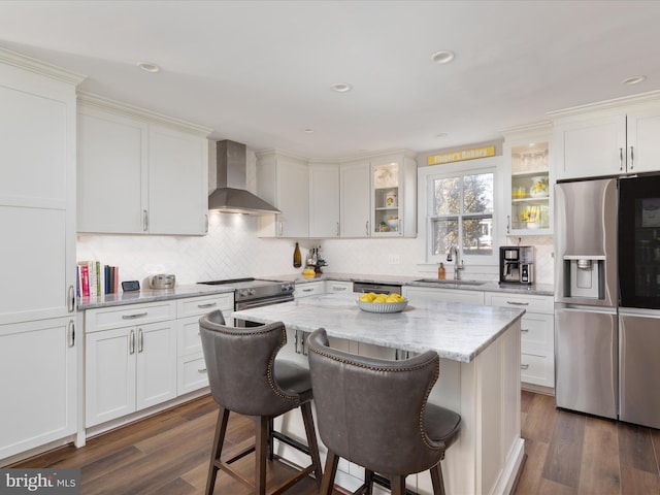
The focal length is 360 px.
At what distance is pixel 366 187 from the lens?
4.80m

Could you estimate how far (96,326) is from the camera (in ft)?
8.55

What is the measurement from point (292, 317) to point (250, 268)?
2.60 m

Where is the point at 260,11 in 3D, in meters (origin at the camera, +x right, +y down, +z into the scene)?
(-0.35, -1.18, 1.82)

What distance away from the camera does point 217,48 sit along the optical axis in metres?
2.17

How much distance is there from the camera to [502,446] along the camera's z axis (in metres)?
1.97

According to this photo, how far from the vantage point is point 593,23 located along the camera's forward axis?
1.91 metres

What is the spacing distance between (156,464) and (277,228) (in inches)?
111

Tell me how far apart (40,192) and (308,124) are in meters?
2.22

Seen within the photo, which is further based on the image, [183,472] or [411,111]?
[411,111]

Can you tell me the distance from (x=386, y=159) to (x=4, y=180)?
12.1ft

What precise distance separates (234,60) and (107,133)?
4.53 ft

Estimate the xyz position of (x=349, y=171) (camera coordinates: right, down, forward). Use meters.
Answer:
(0.26, -1.03, 4.96)

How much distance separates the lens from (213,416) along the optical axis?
297 cm

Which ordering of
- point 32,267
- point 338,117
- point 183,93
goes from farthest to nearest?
point 338,117 > point 183,93 > point 32,267

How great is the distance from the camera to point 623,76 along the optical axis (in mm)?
2527

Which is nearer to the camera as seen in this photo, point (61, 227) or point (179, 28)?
point (179, 28)

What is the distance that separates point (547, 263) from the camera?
3795 mm

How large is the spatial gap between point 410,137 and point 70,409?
3853 mm

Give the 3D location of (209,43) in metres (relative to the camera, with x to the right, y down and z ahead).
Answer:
(-0.70, -1.18, 2.11)

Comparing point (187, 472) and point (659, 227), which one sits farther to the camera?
point (659, 227)

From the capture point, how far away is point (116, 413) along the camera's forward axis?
2.71 m

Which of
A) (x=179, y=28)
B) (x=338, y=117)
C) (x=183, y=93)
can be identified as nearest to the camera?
(x=179, y=28)
